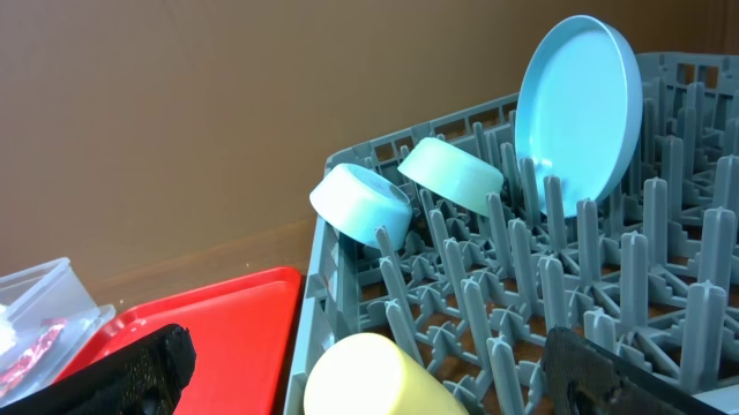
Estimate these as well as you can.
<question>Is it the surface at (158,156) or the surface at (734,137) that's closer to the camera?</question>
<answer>The surface at (734,137).</answer>
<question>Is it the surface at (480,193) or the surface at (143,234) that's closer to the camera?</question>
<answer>The surface at (480,193).</answer>
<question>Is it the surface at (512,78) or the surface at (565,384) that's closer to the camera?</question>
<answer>The surface at (565,384).</answer>
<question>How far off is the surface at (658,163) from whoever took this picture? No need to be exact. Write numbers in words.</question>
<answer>Four hundred twenty-six millimetres.</answer>
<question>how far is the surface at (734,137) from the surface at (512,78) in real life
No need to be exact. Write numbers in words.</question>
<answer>Two hundred sixty-three millimetres.</answer>
